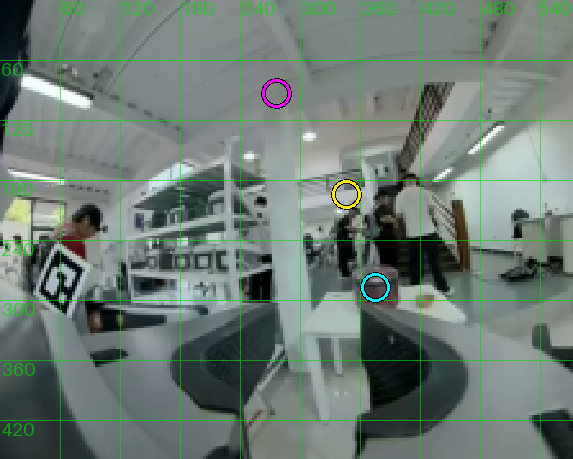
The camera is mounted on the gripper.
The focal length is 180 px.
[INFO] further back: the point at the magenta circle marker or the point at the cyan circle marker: point at the magenta circle marker
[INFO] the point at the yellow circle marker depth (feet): 22.9
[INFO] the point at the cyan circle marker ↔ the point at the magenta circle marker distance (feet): 6.5
